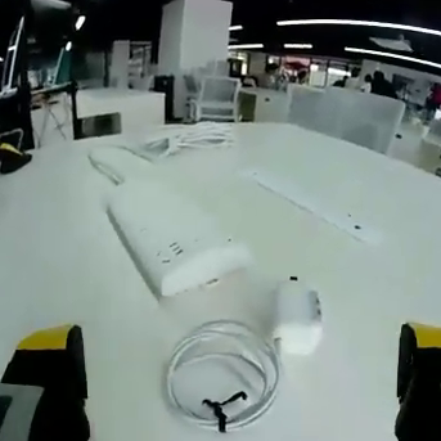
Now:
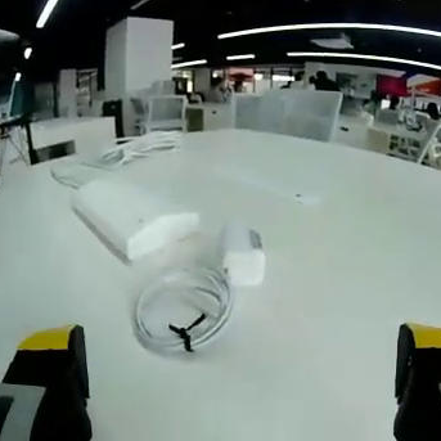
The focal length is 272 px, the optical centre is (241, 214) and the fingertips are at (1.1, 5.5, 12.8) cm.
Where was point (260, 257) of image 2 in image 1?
[317, 331]
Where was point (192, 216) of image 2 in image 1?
[240, 250]
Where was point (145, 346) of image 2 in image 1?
[174, 417]
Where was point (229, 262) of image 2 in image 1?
[281, 335]
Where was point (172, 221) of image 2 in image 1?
[217, 257]
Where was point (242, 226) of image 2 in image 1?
[300, 289]
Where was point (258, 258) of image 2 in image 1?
[314, 332]
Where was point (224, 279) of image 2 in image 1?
[272, 353]
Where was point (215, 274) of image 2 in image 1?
[262, 344]
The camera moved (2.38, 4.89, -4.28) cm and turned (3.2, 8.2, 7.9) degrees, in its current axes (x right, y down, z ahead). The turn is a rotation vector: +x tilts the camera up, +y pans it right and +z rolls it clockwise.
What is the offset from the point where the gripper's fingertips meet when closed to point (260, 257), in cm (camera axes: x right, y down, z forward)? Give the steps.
Match in image 1: (317, 331)
Lens distortion: too large to triangulate
Depth ≈ 20.8 cm
Right of the camera = (x − centre x) × depth ÷ focal length = (260 − 241) × 20.8 ÷ 272 = 1.5 cm
Down from the camera = (y − centre y) × depth ÷ focal length = (257 − 214) × 20.8 ÷ 272 = 3.3 cm
From the fingertips = (right, down, depth) − fingertips = (1.5, 3.3, 20.8) − (1.1, 5.5, 12.8) = (0.4, -2.2, 8.0) cm
Between the fingers? no
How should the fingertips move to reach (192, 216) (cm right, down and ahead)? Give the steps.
Match in image 1: (240, 250)
Lens distortion: small
Without the rotation = (240, 250) rotated by (-3.2, -8.2, -7.9) degrees = (207, 268)
Shift in y = 268 − 216 = 52 px
Pixels from centre = 268 − 214 = 54 px
Depth = (focal length × move down − pixels from centre × move ahead) ÷ shift = (272 × 4.89 − 54 × (-4.28)) ÷ 52 = (1330.08 − (-231.12)) ÷ 52 = 1561.2 ÷ 52 = 30.0 cm
Right of the camera = (x − centre x) × depth ÷ focal length = (192 − 241) × 30.0 ÷ 272 = -5.4 cm
Down from the camera = (y − centre y) × depth ÷ focal length = (216 − 214) × 30.0 ÷ 272 = 0.2 cm
From the fingertips = (right, down, depth) − fingertips = (-5.4, 0.2, 30.0) − (1.1, 5.5, 12.8) = (-6.5, -5.3, 17.2) cm
Between the fingers? no
